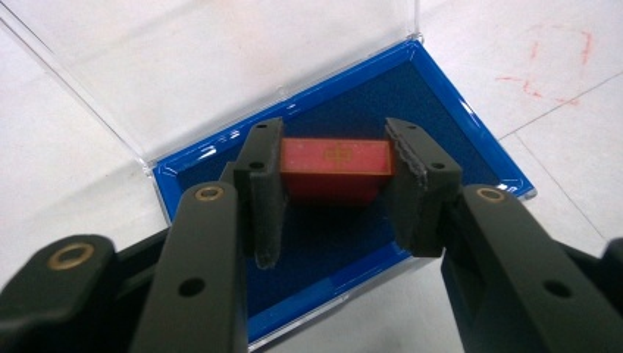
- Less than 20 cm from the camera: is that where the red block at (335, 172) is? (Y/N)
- Y
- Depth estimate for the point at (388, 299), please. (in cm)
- 12.8 cm
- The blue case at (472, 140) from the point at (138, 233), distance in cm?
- 15.1 cm
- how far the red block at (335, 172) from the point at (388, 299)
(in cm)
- 6.3 cm
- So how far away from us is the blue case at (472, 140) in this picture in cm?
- 13.0 cm
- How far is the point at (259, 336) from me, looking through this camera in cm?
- 11.4 cm
